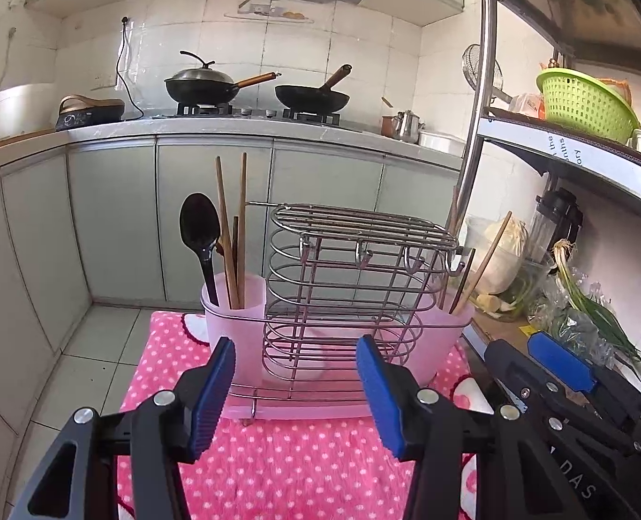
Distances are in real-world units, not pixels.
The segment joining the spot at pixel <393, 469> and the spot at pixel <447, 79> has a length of 1.483 m.
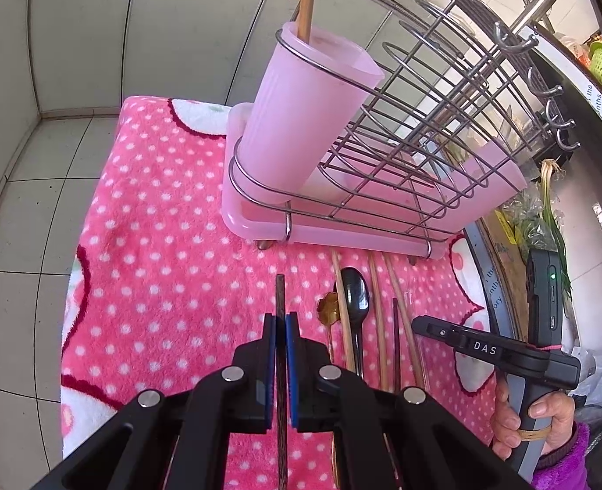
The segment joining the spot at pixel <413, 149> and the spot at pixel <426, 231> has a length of 0.156 m.
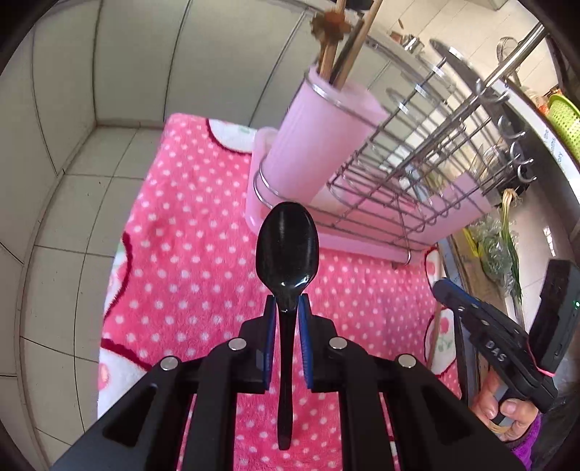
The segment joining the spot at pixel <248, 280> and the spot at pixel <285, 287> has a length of 0.104 m.
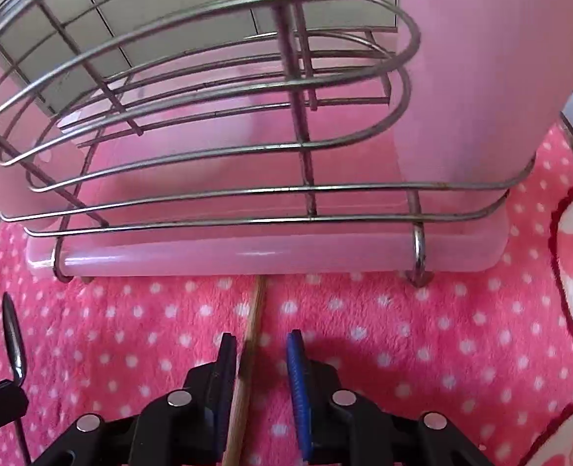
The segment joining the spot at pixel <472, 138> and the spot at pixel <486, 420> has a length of 0.118 m.
